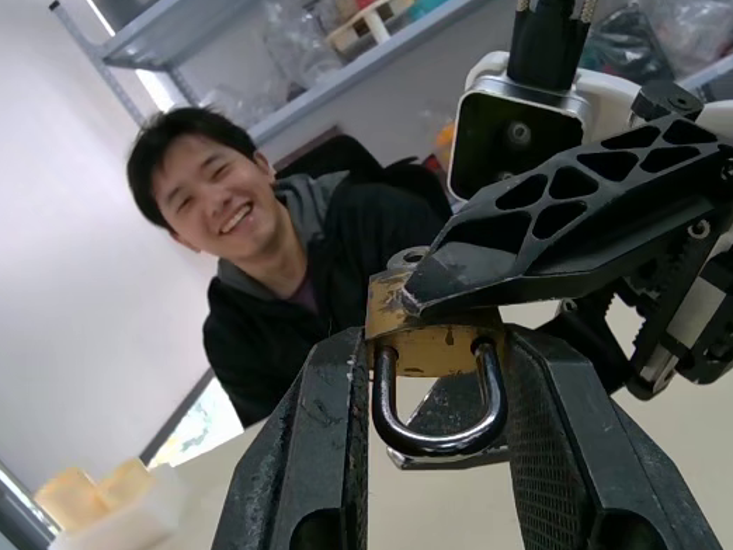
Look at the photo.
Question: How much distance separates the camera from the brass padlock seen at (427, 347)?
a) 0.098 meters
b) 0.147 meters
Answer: a

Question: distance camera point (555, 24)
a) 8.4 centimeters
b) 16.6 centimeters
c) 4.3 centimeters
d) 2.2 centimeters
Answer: b

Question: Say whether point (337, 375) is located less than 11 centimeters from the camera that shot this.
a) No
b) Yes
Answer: b

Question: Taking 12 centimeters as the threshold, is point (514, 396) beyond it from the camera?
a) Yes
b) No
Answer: b

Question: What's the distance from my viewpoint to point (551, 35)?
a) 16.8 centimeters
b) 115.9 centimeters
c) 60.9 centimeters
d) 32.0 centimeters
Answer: a

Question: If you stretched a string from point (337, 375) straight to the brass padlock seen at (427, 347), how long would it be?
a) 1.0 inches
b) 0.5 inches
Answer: a

